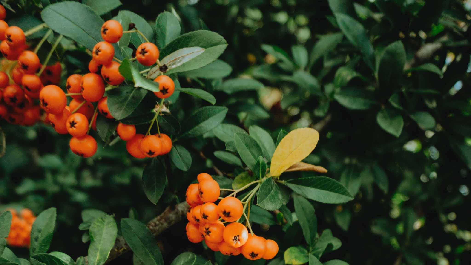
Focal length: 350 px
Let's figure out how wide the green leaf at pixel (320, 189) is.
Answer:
Roughly 0.008 m
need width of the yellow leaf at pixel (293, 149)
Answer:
Roughly 0.009 m
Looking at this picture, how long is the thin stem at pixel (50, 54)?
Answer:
Roughly 0.016 m
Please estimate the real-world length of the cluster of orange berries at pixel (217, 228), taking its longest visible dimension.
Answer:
Roughly 0.030 m
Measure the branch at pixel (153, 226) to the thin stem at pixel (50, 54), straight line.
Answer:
Roughly 0.067 m
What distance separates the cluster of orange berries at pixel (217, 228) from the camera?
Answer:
Roughly 0.099 m
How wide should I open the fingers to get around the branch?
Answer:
Roughly 0.005 m
